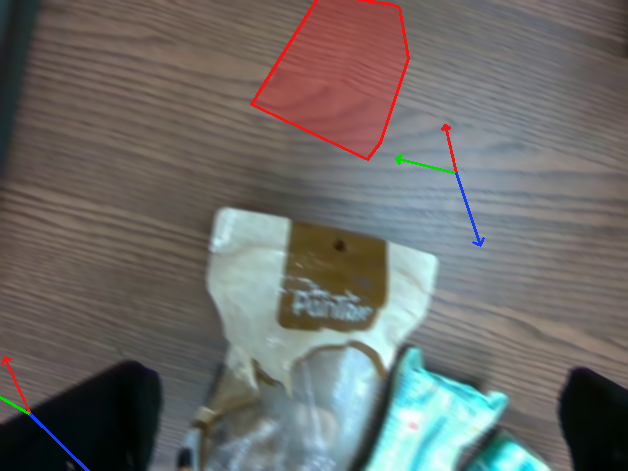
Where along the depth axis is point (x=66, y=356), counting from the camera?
Approximately 314 millimetres.

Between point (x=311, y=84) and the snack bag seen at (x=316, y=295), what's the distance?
Approximately 149 millimetres.

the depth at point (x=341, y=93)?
Approximately 299 millimetres.

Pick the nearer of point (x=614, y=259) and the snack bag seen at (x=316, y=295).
The snack bag seen at (x=316, y=295).

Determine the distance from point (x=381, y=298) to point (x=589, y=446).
Approximately 188 millimetres.

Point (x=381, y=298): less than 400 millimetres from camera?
Yes.

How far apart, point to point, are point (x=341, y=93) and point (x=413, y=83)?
Approximately 52 millimetres.

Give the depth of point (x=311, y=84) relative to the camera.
Approximately 300 millimetres.

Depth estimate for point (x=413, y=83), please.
Approximately 297 millimetres.

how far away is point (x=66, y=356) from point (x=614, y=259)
Approximately 403 millimetres.

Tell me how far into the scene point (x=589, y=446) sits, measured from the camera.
Approximately 80 millimetres.

